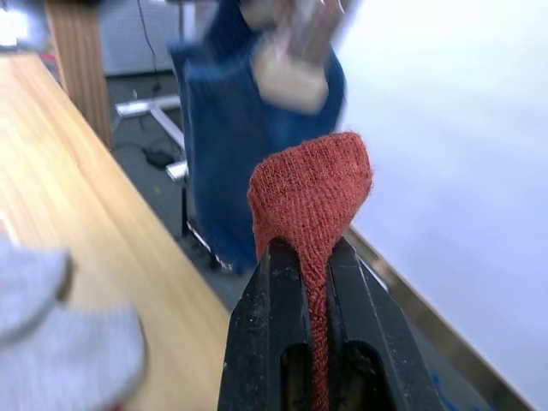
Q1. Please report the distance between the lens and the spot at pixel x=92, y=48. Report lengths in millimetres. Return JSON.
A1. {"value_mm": 401}

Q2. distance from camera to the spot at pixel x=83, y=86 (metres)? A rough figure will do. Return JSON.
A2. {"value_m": 0.42}

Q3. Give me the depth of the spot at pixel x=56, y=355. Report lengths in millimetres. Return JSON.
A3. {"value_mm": 206}

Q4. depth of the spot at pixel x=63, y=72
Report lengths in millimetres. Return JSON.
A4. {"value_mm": 395}

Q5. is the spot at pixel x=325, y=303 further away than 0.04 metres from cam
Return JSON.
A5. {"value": true}

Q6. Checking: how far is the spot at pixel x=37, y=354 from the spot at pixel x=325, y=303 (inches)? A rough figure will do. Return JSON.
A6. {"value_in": 9}

